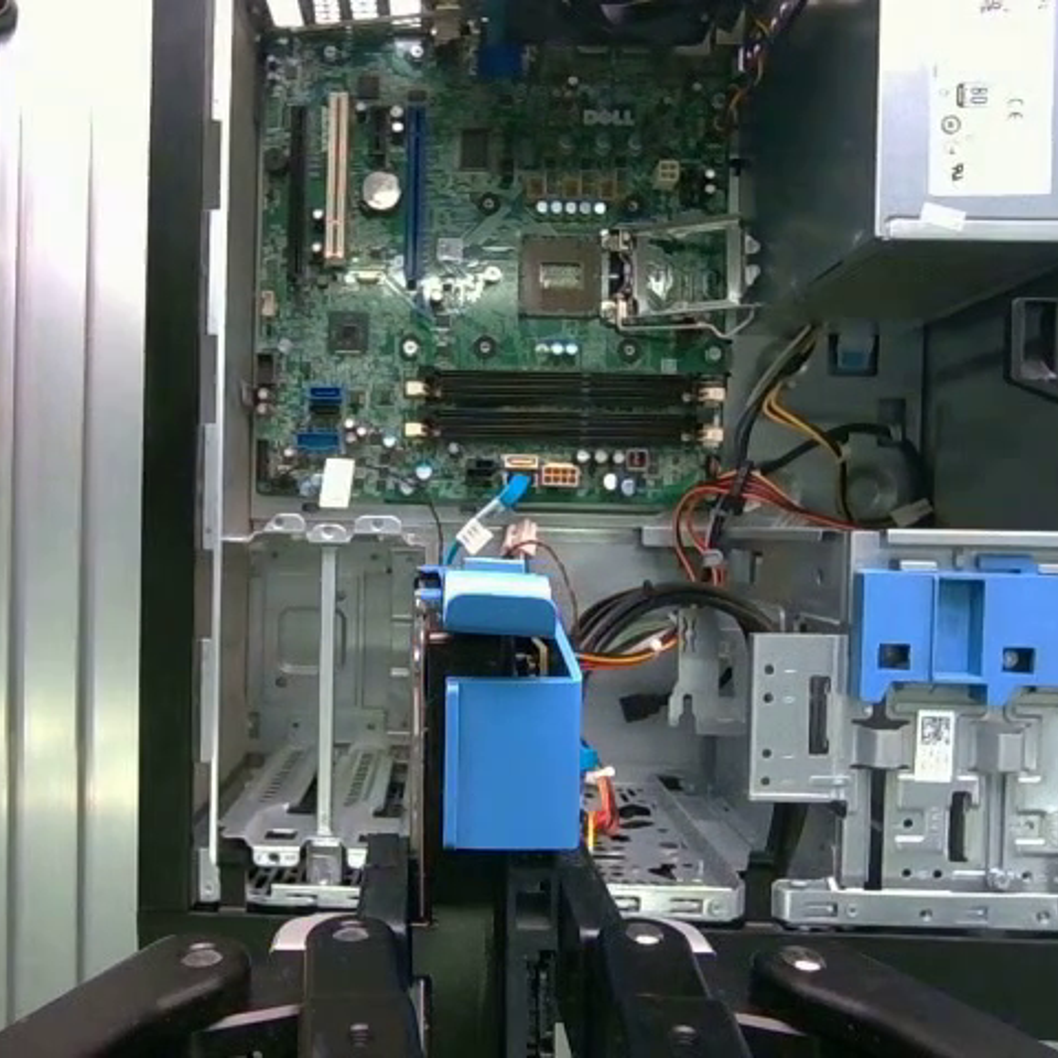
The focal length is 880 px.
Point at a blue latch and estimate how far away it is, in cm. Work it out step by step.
Position in the image: (997, 629)
Edges: (974, 687), (978, 562)
Size in pixels = √((978 − 974)² + (687 − 562)²) = 125 px
True size ≈ 4.4 cm
Depth = focal length × true size / size in pixels = 880 × 4.4 / 125 = 31.0 cm
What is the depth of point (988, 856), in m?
0.307
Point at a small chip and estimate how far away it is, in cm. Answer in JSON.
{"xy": [349, 329], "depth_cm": 45.1}
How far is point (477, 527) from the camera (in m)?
0.405
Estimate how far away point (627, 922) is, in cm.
11.6
